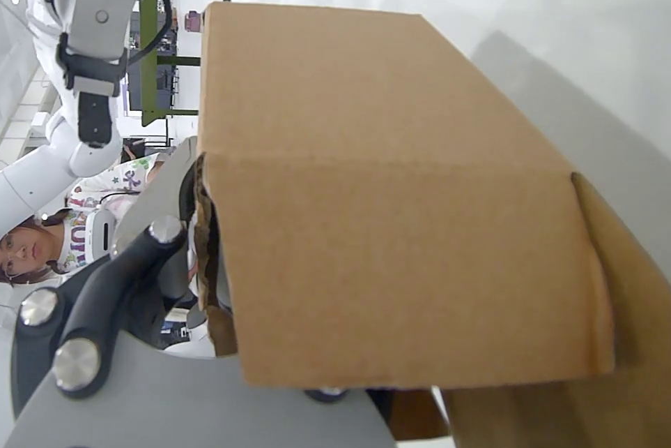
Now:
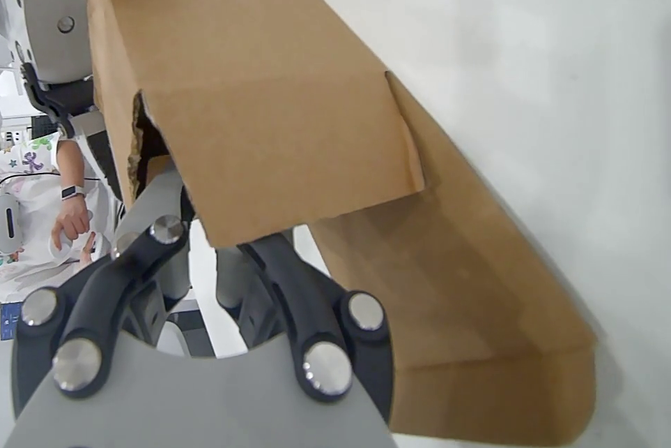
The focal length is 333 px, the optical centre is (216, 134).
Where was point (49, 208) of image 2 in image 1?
hidden
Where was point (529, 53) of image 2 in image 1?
out of view
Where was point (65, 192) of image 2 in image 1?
hidden
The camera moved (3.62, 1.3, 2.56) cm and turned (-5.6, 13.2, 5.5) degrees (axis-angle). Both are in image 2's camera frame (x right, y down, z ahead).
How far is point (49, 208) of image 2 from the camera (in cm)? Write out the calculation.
In image 1: hidden, so can't triangulate
Estimated depth ≈ 88.5 cm
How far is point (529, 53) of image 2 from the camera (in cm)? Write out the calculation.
In image 1: out of view, so can't triangulate
Estimated depth ≈ 6.9 cm
